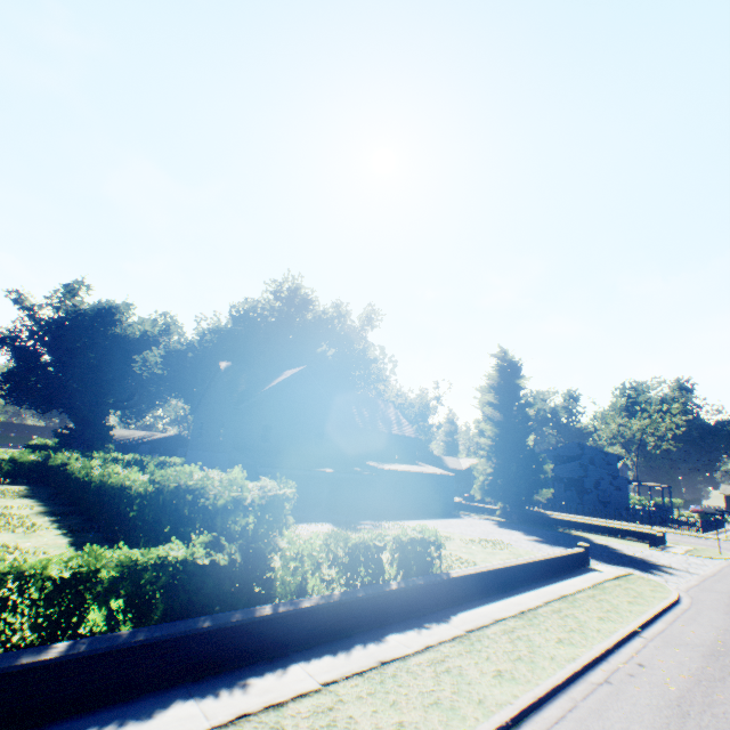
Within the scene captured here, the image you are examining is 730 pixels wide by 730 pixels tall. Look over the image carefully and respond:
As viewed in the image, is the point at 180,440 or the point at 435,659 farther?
the point at 180,440

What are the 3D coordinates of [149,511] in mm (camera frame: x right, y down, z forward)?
(-6806, 4640, 11555)

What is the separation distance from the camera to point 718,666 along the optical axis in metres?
8.00

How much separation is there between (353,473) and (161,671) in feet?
72.1

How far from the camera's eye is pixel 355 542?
30.0ft

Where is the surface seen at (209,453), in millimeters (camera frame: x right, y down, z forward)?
(-12644, 7179, 29641)

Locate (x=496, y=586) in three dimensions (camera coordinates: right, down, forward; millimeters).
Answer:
(4199, 7071, 11633)

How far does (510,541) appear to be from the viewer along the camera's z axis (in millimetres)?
21562

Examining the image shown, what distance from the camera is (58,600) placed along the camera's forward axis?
18.0 ft

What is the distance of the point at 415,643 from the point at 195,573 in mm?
4684

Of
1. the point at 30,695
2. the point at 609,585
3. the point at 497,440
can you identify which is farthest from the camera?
the point at 497,440

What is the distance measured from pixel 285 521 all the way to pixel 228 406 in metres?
21.7

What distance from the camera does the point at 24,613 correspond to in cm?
524

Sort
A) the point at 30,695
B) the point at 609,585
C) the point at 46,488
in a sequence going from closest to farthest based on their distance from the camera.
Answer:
the point at 30,695
the point at 609,585
the point at 46,488

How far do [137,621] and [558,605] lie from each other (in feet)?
35.9

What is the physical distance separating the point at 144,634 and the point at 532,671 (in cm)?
685

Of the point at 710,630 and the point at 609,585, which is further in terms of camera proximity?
the point at 609,585

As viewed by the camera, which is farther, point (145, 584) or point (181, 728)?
point (145, 584)

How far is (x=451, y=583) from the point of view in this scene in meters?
10.2

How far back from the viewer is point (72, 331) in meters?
57.1

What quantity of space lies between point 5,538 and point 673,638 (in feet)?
68.2

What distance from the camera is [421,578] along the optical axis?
378 inches

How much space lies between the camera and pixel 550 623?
930cm
